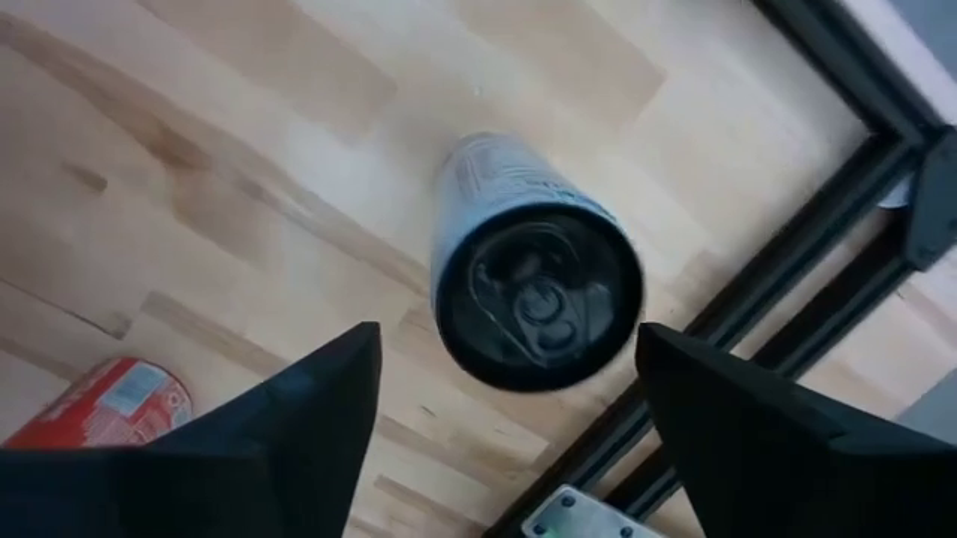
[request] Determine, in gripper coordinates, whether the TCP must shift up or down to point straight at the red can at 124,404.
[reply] down
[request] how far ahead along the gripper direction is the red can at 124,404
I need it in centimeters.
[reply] 12.1
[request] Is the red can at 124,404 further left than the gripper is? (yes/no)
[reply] Yes
